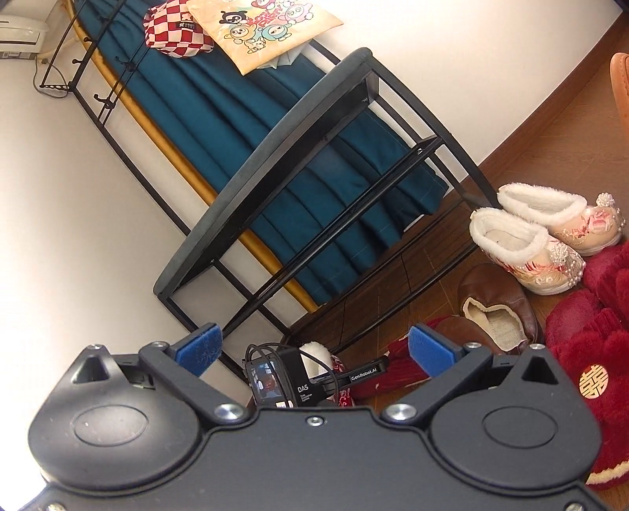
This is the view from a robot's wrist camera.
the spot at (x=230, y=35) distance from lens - 61.7 centimeters.
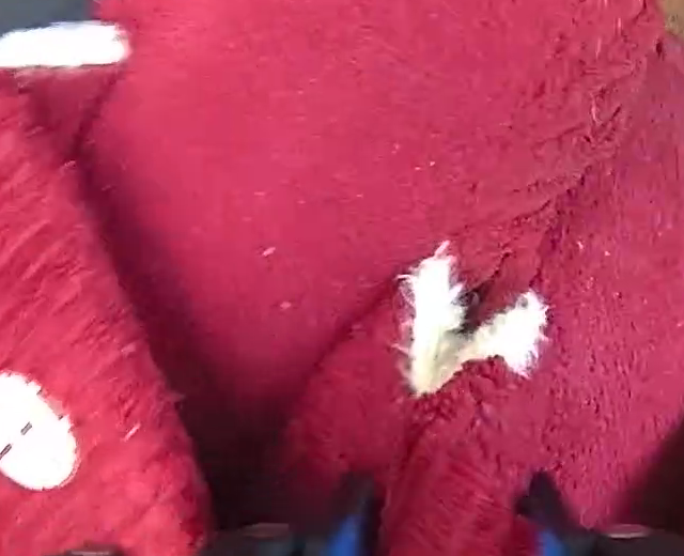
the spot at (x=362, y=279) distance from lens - 13.3 centimeters.
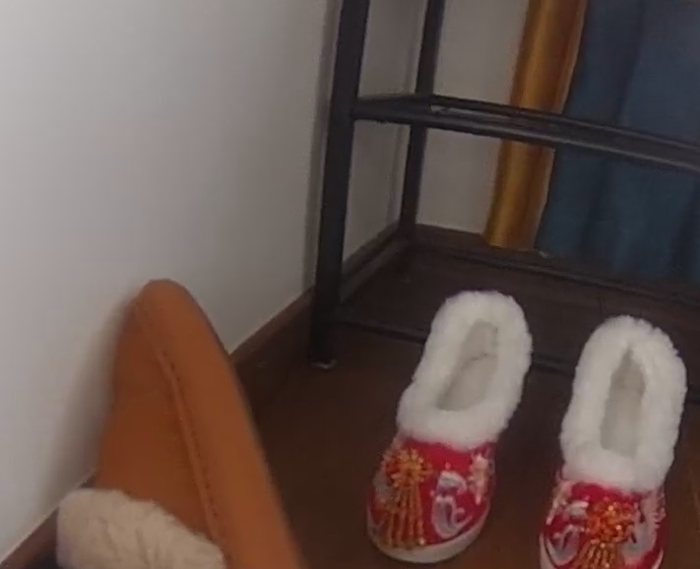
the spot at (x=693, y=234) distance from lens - 85.3 centimeters.
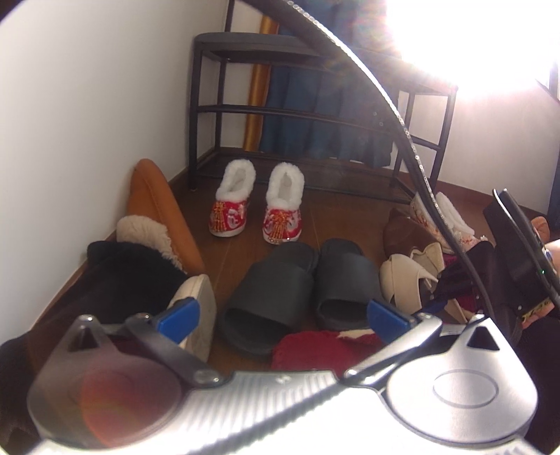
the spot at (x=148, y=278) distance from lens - 31.9 centimeters.
